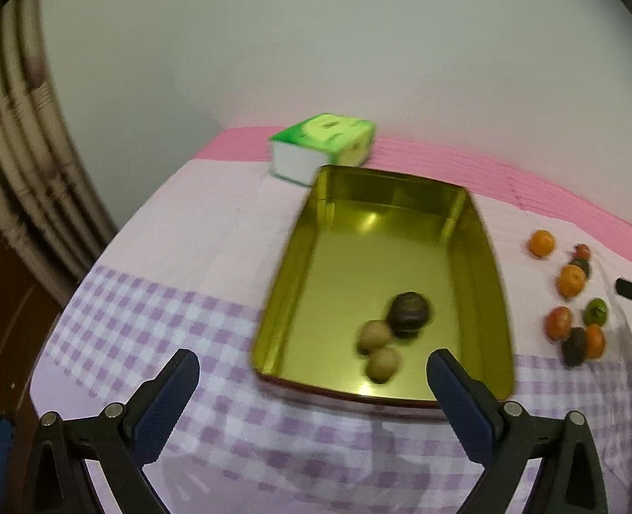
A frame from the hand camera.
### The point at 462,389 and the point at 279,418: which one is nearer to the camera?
The point at 462,389.

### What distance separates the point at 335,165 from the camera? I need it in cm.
31.4 cm.

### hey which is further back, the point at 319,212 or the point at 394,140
The point at 394,140.

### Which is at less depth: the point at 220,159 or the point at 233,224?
The point at 233,224.

